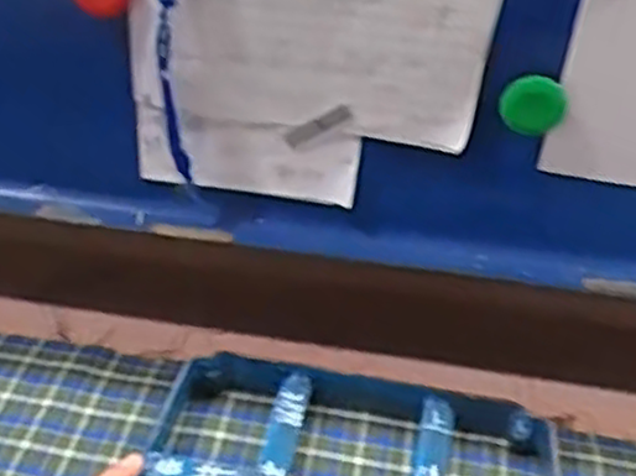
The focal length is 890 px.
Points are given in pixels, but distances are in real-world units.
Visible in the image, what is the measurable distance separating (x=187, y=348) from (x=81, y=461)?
135 millimetres

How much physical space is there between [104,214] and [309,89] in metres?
0.18

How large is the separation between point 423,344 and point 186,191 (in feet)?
1.19

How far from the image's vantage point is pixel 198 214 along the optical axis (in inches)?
25.81

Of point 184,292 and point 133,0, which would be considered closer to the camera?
point 133,0

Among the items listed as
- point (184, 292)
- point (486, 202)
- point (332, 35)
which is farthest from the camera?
point (184, 292)

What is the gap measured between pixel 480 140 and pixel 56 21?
1.014 feet

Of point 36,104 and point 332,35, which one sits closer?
point 332,35

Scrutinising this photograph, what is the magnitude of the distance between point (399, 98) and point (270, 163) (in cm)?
10.7

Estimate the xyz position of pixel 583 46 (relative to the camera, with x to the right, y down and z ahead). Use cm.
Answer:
(16.0, -11.6, 55.3)

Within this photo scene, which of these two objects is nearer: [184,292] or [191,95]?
[191,95]

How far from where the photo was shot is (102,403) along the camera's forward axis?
64.2 cm

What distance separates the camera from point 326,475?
0.60 metres

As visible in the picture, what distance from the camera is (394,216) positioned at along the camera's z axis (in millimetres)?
637

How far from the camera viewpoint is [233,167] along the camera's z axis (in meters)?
0.64

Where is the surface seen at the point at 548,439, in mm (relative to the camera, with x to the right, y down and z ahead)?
(152, 133, 602)

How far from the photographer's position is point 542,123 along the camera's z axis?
0.57m

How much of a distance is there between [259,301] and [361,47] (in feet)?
1.23

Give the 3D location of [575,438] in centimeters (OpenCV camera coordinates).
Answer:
(18.4, 14.3, 65.2)

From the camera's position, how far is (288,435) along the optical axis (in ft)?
1.97

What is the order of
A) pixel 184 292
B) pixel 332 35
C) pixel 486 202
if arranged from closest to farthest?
pixel 332 35 → pixel 486 202 → pixel 184 292

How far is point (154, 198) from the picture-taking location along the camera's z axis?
653mm

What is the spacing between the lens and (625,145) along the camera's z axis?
594 millimetres
